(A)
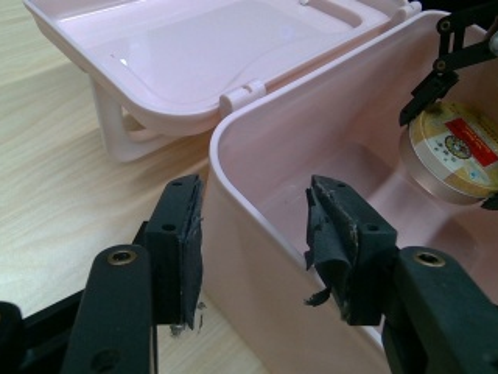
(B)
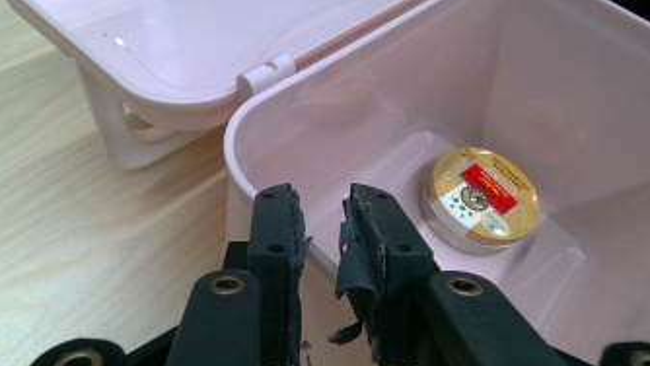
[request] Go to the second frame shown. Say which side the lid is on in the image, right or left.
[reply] left
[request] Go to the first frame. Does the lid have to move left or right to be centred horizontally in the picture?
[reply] left
